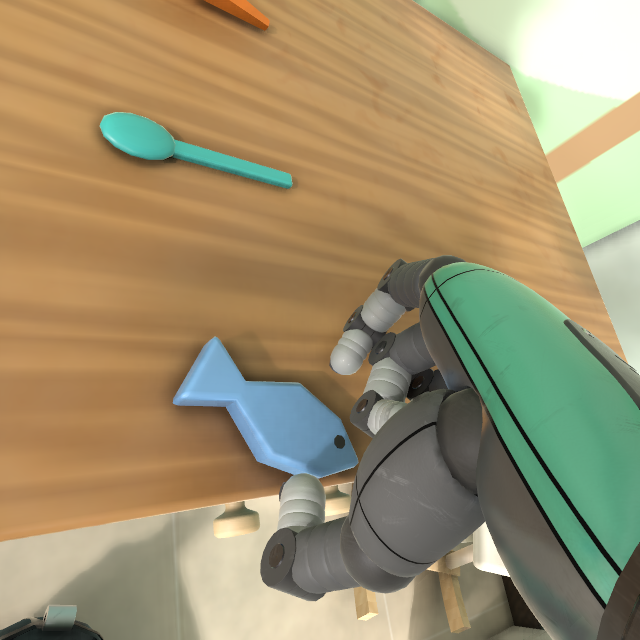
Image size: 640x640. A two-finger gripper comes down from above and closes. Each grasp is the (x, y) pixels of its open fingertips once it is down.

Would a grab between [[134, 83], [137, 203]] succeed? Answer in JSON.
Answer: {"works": true}

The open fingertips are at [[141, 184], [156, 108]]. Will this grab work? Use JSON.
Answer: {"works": true}

